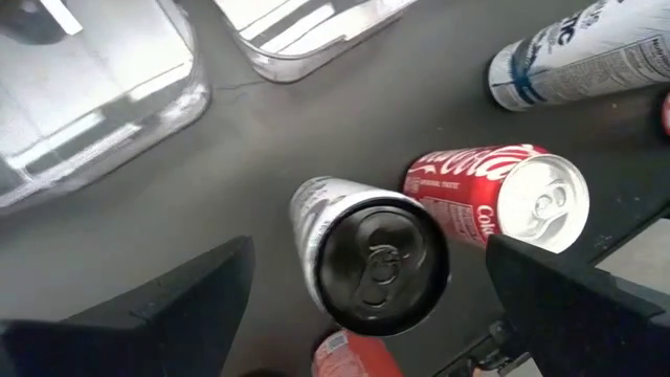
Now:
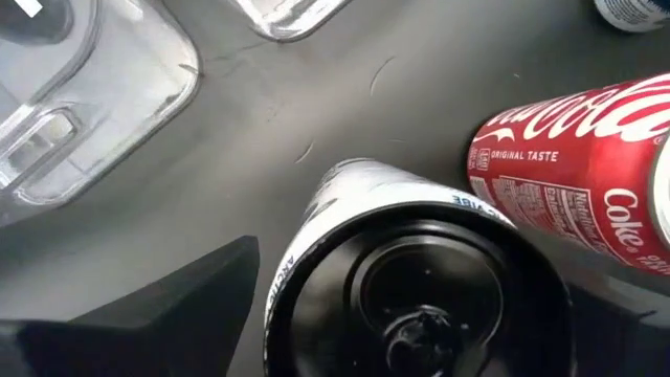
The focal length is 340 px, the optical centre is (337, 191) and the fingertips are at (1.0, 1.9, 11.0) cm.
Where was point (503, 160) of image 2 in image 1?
[427, 186]
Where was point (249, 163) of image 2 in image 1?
[240, 171]
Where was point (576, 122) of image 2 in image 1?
[468, 166]
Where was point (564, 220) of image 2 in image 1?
[459, 224]
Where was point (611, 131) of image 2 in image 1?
[483, 174]
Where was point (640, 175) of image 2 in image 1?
[494, 198]
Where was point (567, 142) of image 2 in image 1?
[463, 178]
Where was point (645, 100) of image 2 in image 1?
[500, 158]
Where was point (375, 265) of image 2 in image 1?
[365, 224]
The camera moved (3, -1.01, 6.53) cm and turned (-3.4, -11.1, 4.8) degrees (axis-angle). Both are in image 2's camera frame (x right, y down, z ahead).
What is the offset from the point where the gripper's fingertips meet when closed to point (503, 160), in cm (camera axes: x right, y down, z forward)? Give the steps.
Match in image 1: (427, 186)
Lens distortion: small
Without the rotation = (427, 186) rotated by (3.4, 11.1, -4.8) degrees = (501, 154)
Parallax in y = 154 - 160 = -6 px, too small to triangulate
Depth by eye ≈ 16.4 cm
Right of the camera = (x - centre x) · depth / focal length = (503 - 337) · 16.4 / 340 = 8.0 cm
Down from the camera = (y - centre y) · depth / focal length = (160 - 191) · 16.4 / 340 = -1.5 cm
Offset = (right, down, depth) - fingertips = (8.0, -1.5, 16.4) - (1.0, 1.9, 11.0) = (7.0, -3.4, 5.4) cm
Would closing now pinch that exact spot? no
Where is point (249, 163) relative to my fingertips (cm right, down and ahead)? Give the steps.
Match in image 1: (240, 171)
Lens distortion: small
Without the rotation = (240, 171) rotated by (3.4, 11.1, -4.8) degrees = (306, 157)
Parallax in x = 306 - 249 = 57 px
Pixels from centre = 306 - 337 = -31 px
Depth = (focal length · move right - pixels from centre · move ahead) / parallax = (340 · 3 - (-31) · 6.53) / 57 = (1020 - (-202.43)) / 57 = 1222.43 / 57 = 21.4 cm
Right of the camera = (x - centre x) · depth / focal length = (249 - 337) · 21.4 / 340 = -5.5 cm
Down from the camera = (y - centre y) · depth / focal length = (163 - 191) · 21.4 / 340 = -1.8 cm
Offset = (right, down, depth) - fingertips = (-5.5, -1.8, 21.4) - (1.0, 1.9, 11.0) = (-6.5, -3.7, 10.4) cm
Would closing now pinch that exact spot? no
